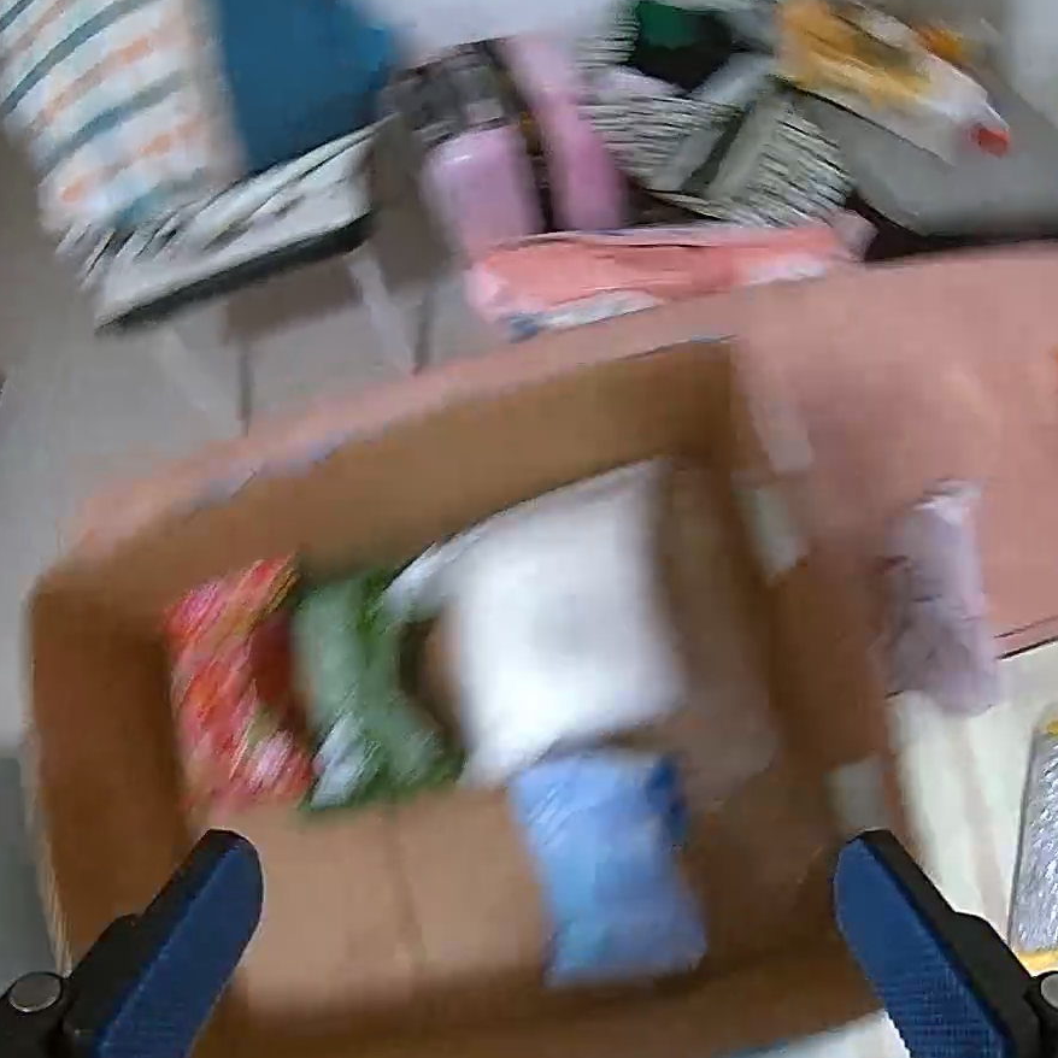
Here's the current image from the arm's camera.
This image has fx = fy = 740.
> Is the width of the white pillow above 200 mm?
No.
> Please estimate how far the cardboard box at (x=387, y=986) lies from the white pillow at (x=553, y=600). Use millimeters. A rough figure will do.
About 205 mm apart.
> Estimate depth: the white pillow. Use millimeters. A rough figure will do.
The camera is 298 mm from the white pillow.
